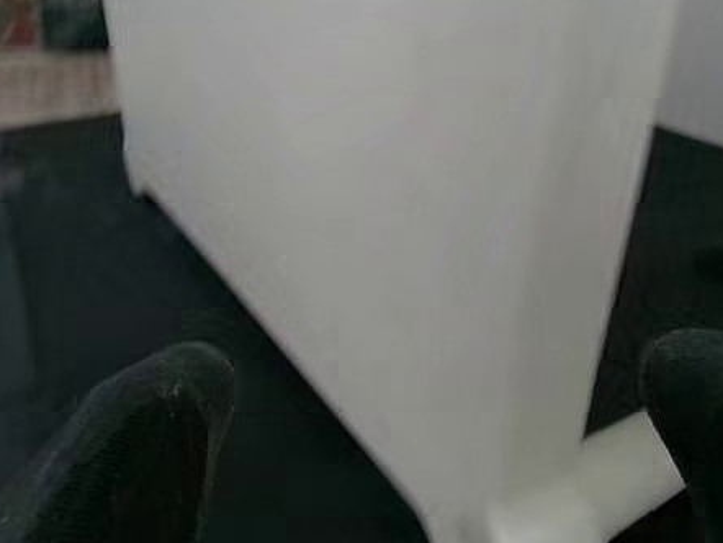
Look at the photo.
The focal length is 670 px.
Question: Estimate the camera's range to point x=599, y=25. Report lengths in millimetres.
Answer: Seen from the camera, point x=599, y=25 lies at a depth of 137 millimetres.

Question: Please report the distance between the lens and point x=180, y=396. Report lengths in millimetres.
Answer: The distance from the camera to point x=180, y=396 is 84 millimetres.

Question: Depth reading at point x=473, y=458? Report lengths in millimetres.
Answer: Relative to the camera, point x=473, y=458 sits at a depth of 208 millimetres.

Question: From where the camera stands, is point x=558, y=398 or point x=520, y=210 closer?
Answer: From the camera's viewpoint, the closer of point x=558, y=398 and point x=520, y=210 is point x=520, y=210.

Question: What's the camera depth reading for point x=592, y=524? Report lengths in millimetres.
Answer: Point x=592, y=524 appears at a camera distance of 214 millimetres.

Question: Please tell me the depth of point x=519, y=506 as seen from the camera. Report lengths in millimetres.
Answer: The distance between the lens and point x=519, y=506 is 210 millimetres.

Question: I'd like to know the distance between point x=592, y=524 and point x=558, y=398. Report lengths in millimetres.
Answer: The distance of point x=592, y=524 from point x=558, y=398 is about 53 millimetres.

Question: What's the as-the-crow-flies distance from point x=180, y=396 to point x=599, y=25? Report lengths in millimetres.
Answer: Point x=599, y=25 lies at a distance from point x=180, y=396 of about 112 millimetres.

